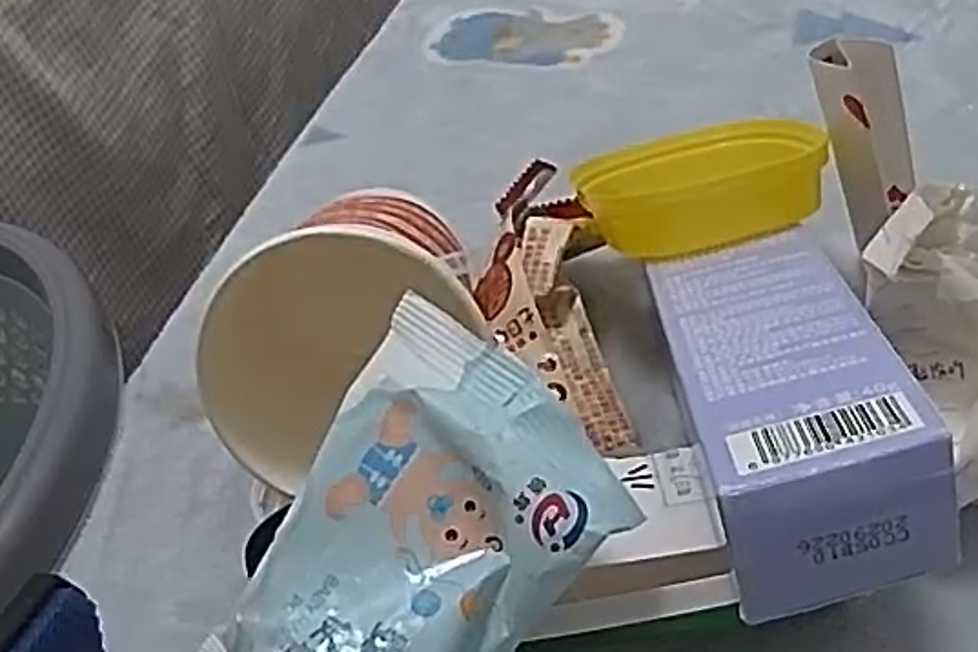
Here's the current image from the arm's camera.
Which way in the image should the crinkly pale-blue wipes packet seen at (454,505) be dragged so it ends up nearer the paper cup seen at (301,308), right or left?
left

Bucketing x into two bins where bin 0 is the right half, which does the paper cup seen at (301,308) fall in, column 1 or column 0?
column 1

Of two statements, 'the lilac carton seen at (827,456) is left of the centre' and 'the lilac carton seen at (827,456) is right of the centre', which is true, the first or the second?
the second

